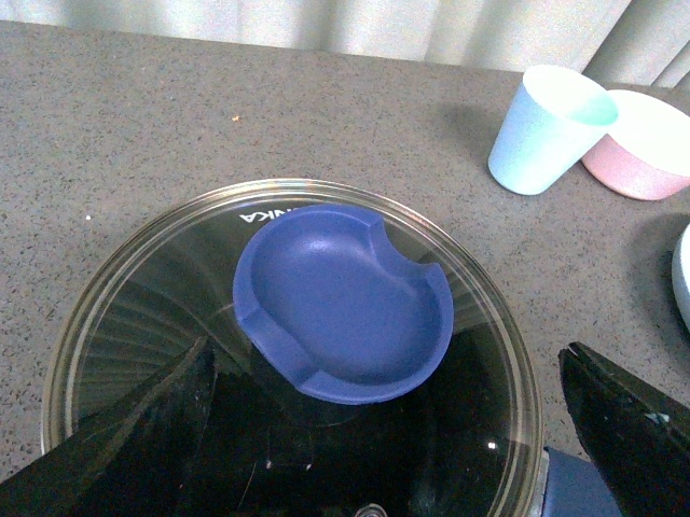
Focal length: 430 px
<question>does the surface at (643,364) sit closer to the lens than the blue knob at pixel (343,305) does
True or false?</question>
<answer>false</answer>
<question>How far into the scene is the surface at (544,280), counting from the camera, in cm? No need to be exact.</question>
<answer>around 32 cm</answer>
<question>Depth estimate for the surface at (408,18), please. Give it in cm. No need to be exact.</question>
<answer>around 43 cm</answer>
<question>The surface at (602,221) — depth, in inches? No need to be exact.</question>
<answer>around 15 in</answer>
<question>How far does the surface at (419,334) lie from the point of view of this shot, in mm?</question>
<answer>around 118 mm</answer>
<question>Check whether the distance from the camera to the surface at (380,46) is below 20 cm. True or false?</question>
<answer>false</answer>
